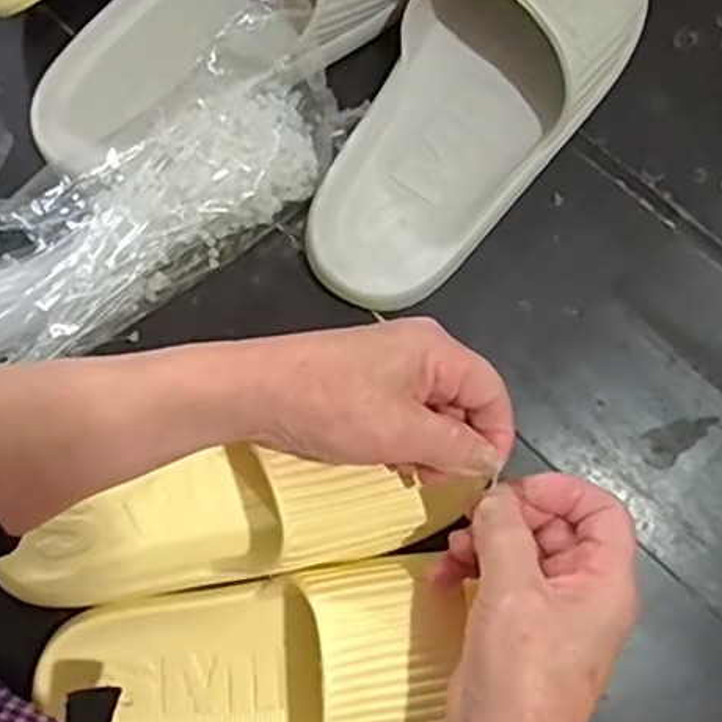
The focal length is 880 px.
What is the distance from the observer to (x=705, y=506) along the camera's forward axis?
1.494ft

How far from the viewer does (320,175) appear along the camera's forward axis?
0.458 m

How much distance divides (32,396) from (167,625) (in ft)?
0.484

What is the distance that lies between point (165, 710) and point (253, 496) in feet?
0.351

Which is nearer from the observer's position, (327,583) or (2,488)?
(2,488)

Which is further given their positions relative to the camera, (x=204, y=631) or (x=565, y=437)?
(x=565, y=437)

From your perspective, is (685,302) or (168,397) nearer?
(168,397)

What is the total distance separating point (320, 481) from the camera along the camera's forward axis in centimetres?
38.5

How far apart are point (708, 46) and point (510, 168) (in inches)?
5.94

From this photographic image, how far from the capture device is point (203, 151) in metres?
0.428

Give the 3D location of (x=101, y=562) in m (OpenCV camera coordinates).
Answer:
(-0.125, 0.097, 0.422)

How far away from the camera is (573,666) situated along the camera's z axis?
32.0 cm

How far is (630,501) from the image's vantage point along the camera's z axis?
452 millimetres

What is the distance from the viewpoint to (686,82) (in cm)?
49.8

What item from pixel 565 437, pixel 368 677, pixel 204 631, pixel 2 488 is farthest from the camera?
pixel 565 437

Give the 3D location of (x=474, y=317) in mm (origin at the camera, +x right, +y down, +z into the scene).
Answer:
(61, -23, 469)

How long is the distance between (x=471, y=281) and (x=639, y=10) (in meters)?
0.172

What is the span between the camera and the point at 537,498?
1.204 ft

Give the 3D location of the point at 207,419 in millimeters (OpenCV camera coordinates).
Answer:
(-60, 23, 342)

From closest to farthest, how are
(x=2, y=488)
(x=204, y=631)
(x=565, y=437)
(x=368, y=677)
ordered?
(x=2, y=488), (x=368, y=677), (x=204, y=631), (x=565, y=437)

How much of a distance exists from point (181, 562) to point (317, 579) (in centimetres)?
7.7

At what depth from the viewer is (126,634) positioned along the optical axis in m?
0.416

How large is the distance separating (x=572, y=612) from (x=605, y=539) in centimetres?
3.7
